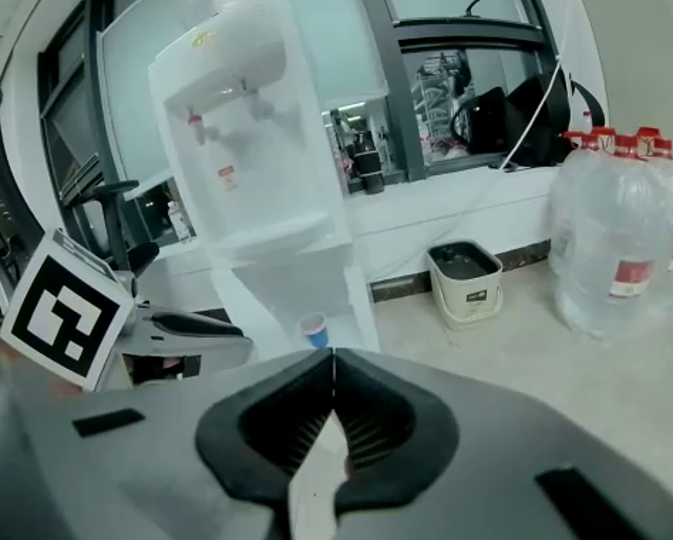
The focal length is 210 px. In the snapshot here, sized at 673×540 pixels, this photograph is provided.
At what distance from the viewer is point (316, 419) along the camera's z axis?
0.330 ft

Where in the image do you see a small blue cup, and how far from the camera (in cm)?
(315, 329), 57.3 cm

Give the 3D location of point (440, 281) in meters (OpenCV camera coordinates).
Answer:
(0.290, 0.037, 0.571)

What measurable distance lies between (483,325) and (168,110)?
916 millimetres

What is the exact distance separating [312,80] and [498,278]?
602 mm

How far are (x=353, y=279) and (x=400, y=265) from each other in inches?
14.06

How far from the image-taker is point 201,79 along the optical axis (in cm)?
22.9

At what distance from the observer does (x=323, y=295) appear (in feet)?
2.09

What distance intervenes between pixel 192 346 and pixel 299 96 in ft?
1.09

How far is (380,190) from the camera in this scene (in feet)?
2.64

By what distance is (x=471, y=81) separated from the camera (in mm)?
774

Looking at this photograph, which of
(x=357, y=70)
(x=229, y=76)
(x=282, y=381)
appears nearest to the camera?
(x=282, y=381)

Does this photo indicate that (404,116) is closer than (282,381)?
No

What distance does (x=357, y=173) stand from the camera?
31.22 inches

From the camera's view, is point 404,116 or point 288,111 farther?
point 404,116

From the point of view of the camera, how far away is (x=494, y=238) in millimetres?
667

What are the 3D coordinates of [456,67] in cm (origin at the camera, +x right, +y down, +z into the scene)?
(63.7, -103.6, 74.1)

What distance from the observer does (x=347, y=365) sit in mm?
98
